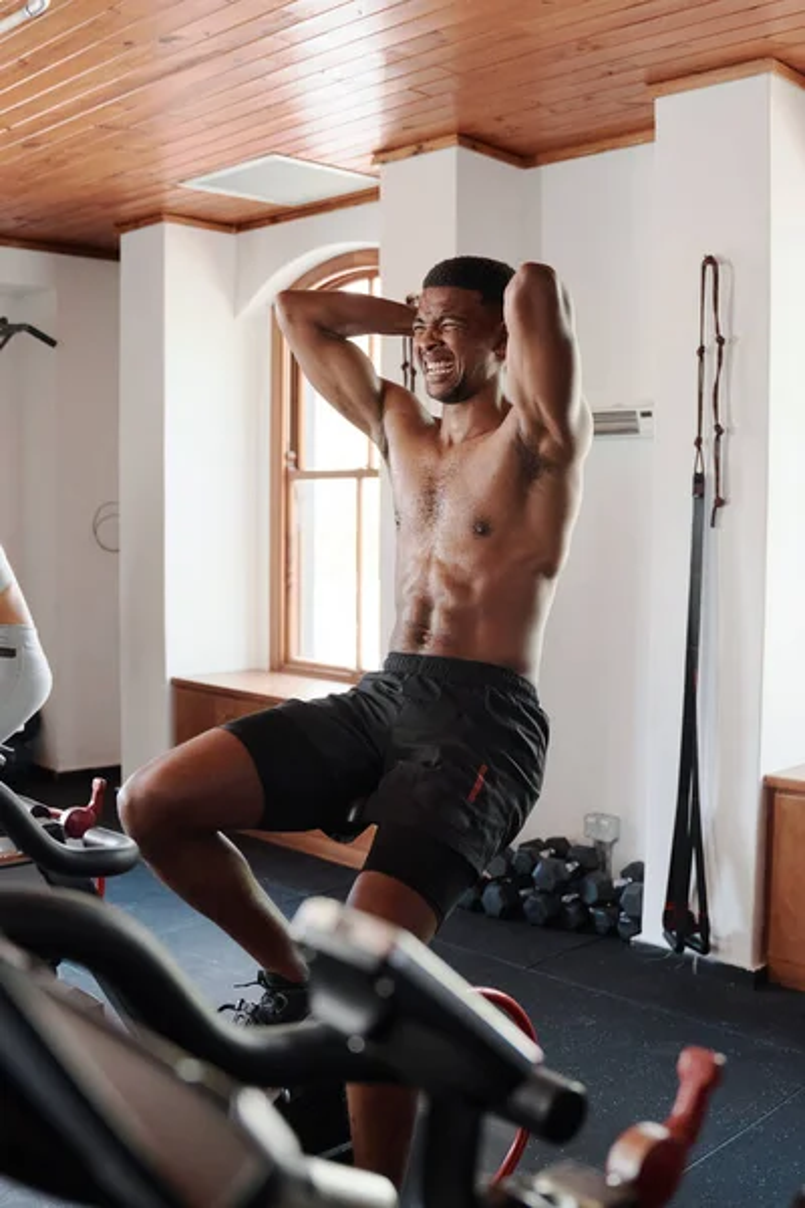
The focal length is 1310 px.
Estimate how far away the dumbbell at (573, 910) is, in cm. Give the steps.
Opposite edges: (575, 893), (575, 932)
Physical size: about 12.9 cm
Size in the image = 932 - 893 = 39 px
Distance = focal length * physical size / size in the image = 1310 * 12.9 / 39 = 433.3 cm
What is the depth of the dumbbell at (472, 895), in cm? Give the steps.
Opposite edges: (482, 877), (477, 913)
Physical size: about 12.8 cm
Size in the image = sqrt((482 - 477)^2 + (913 - 877)^2) = 36 px
Distance = focal length * physical size / size in the image = 1310 * 12.8 / 36 = 465.8 cm
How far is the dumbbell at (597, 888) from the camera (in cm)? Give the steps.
Opposite edges: (596, 869), (596, 906)
Physical size: about 12.1 cm
Size in the image = 906 - 869 = 37 px
Distance = focal length * physical size / size in the image = 1310 * 12.1 / 37 = 428.4 cm
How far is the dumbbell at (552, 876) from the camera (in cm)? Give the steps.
Opposite edges: (533, 871), (576, 871)
Physical size: about 14.7 cm
Size in the image = 576 - 533 = 43 px
Distance = focal length * physical size / size in the image = 1310 * 14.7 / 43 = 447.8 cm
